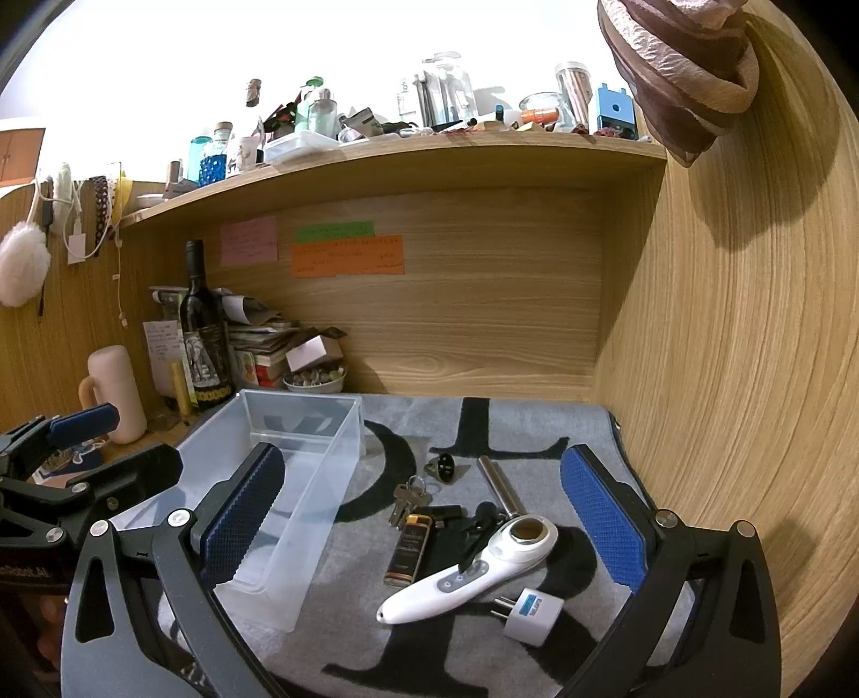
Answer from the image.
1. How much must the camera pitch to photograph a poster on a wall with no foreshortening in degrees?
17
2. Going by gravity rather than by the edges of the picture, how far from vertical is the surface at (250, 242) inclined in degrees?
0
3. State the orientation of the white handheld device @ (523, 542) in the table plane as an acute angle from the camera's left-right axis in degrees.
24
